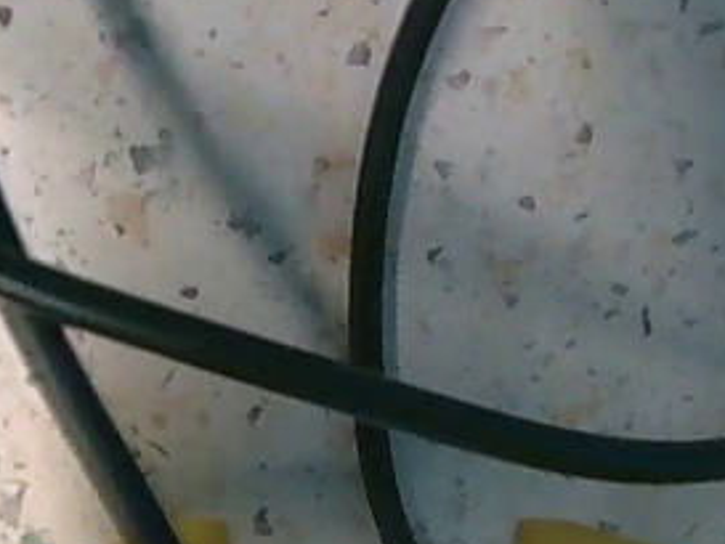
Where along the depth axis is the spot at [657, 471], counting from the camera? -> 0.089 m.
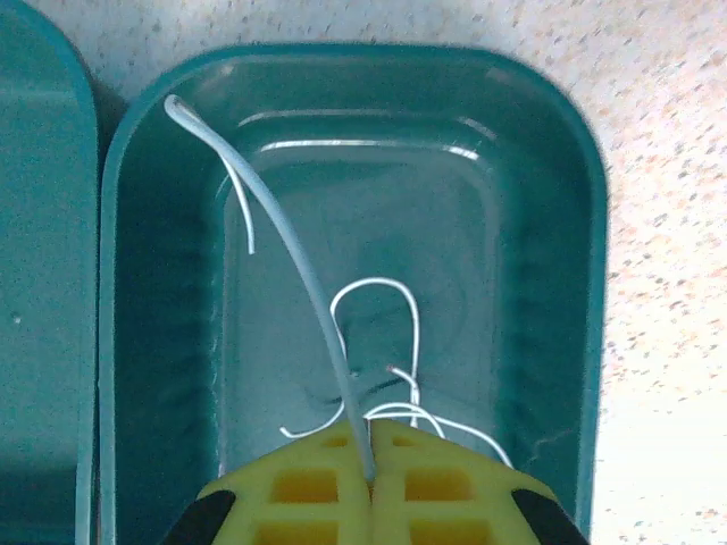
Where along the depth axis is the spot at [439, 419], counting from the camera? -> 0.205 m.
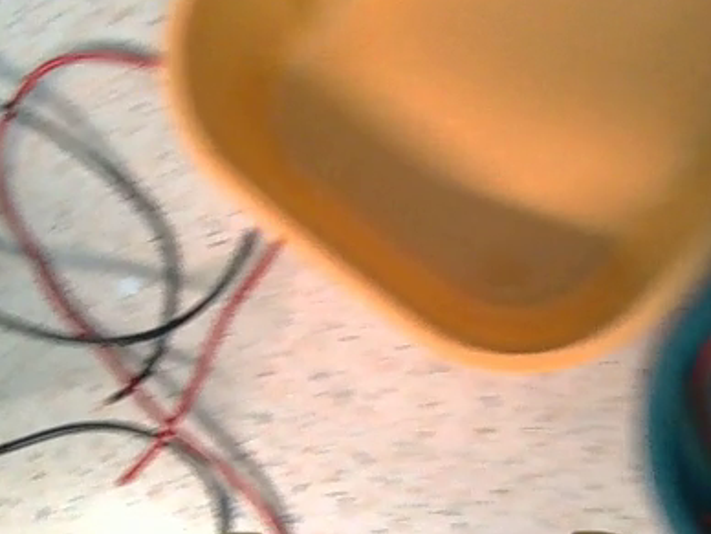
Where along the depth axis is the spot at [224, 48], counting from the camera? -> 0.232 m.
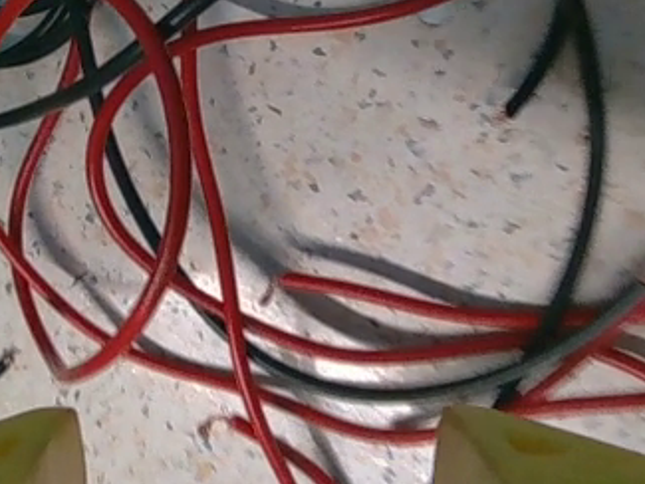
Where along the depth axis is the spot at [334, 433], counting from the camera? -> 0.174 m.
